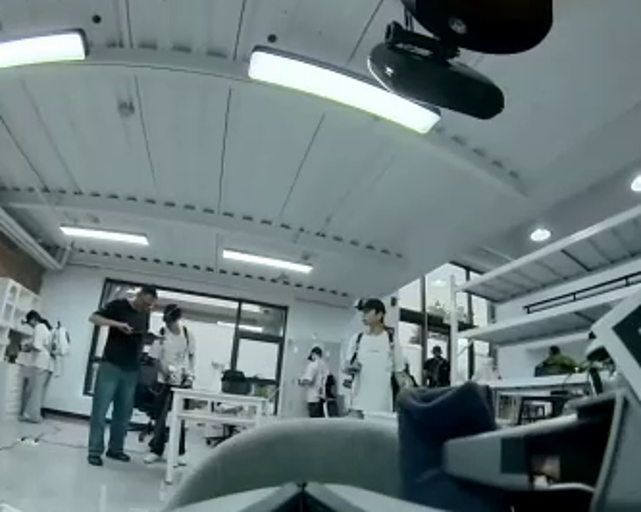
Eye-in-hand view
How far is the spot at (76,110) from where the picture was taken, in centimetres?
Roughly 207.0 cm.

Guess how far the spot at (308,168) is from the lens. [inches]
Roughly 112.8 in.

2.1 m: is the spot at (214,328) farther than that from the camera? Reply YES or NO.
YES.

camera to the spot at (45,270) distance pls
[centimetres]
Roughly 400.1 cm.

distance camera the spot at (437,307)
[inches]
Roughly 258.0 in.

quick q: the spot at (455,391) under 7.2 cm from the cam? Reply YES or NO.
NO.

